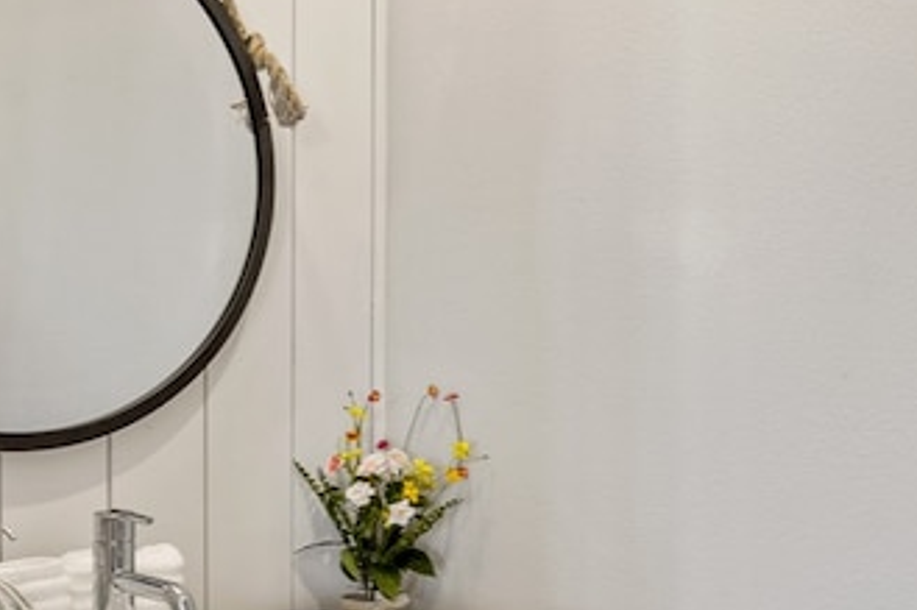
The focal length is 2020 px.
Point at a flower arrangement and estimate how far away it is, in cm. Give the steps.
Pixel: (388, 494)
Endpoints: (363, 597), (430, 385)
Apparent size = √((430 − 363)² + (597 − 385)²) = 222 px
True size ≈ 25.2 cm
Depth = focal length × true size / apparent size = 2020 × 25.2 / 222 = 229.3 cm
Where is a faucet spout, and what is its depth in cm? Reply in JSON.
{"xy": [126, 589], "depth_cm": 192.9}
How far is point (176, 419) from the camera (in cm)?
216.2
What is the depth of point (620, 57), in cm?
218.5
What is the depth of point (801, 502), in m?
2.051
